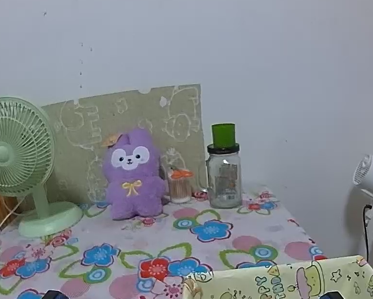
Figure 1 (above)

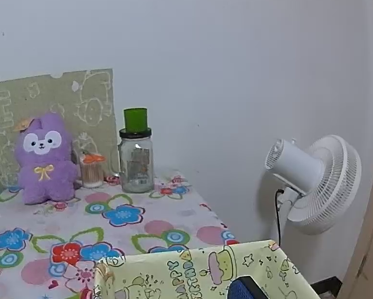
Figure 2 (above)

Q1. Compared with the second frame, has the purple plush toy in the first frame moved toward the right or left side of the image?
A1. right

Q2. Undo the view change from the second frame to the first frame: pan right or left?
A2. right

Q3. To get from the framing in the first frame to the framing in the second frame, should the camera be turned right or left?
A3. right

